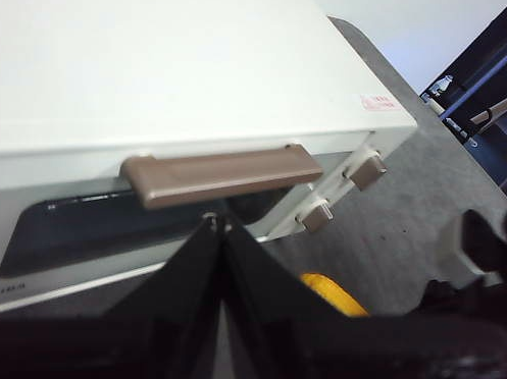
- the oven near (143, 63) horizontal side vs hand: left
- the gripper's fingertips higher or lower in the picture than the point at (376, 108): lower
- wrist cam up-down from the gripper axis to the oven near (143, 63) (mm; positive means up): 15
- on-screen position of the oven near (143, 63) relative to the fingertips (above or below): above
